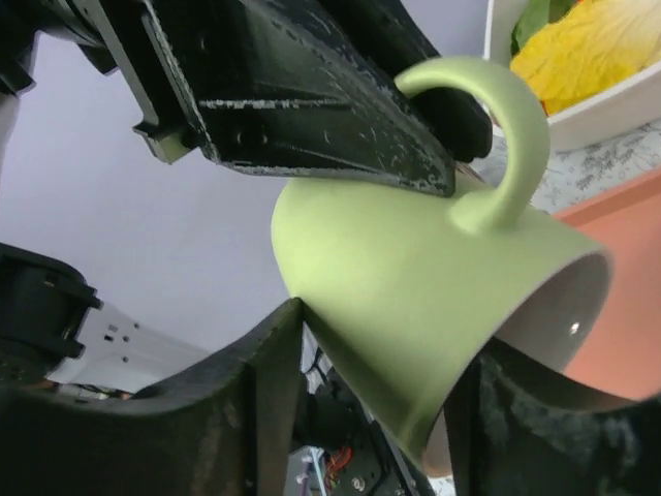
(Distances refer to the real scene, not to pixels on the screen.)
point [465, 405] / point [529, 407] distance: 0.040 meters
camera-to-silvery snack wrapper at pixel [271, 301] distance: not in view
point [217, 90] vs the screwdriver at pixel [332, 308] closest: screwdriver not visible
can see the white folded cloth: no
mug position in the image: [396, 269]
